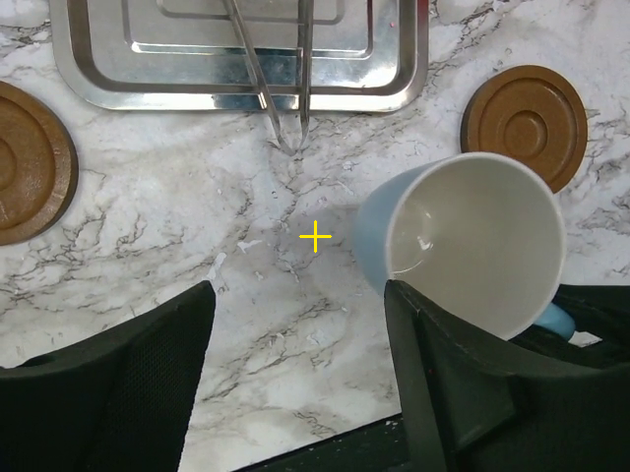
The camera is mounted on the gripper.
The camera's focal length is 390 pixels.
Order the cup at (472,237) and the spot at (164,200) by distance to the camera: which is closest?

the cup at (472,237)

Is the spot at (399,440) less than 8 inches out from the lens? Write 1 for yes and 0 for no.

0

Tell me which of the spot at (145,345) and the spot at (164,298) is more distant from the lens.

the spot at (164,298)

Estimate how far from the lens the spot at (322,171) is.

11.6 inches

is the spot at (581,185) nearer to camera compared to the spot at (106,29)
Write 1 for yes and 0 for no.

0

